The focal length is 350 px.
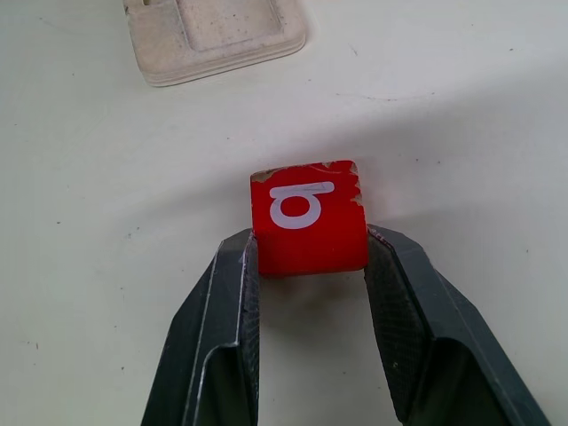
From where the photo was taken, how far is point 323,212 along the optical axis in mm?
95

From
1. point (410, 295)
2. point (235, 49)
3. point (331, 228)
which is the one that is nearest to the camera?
point (410, 295)

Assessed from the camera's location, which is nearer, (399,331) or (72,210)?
(399,331)

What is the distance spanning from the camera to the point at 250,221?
0.12 metres

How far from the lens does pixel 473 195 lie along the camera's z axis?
113mm

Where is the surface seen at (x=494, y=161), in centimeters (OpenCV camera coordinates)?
(7.2, -1.7, 11.6)

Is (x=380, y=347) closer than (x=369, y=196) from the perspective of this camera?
Yes

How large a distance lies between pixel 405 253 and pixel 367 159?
0.172 ft

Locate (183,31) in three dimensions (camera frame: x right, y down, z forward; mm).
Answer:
(-37, -69, 131)

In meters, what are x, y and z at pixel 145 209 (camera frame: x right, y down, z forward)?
(-0.046, -0.001, 0.120)

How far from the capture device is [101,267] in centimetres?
11.4

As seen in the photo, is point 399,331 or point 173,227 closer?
point 399,331

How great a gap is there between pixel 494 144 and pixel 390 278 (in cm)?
7.6

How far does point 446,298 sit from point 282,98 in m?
0.09

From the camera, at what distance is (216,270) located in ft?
0.24

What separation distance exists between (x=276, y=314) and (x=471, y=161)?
0.08m

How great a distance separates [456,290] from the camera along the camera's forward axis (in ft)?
0.22

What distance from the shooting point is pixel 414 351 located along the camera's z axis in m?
0.06

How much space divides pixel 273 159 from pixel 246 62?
1.66 inches

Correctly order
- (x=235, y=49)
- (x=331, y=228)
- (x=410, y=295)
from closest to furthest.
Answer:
(x=410, y=295)
(x=331, y=228)
(x=235, y=49)

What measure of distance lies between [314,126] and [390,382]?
8.5 centimetres

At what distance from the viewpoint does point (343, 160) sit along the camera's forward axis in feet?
0.39

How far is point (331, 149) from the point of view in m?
0.12
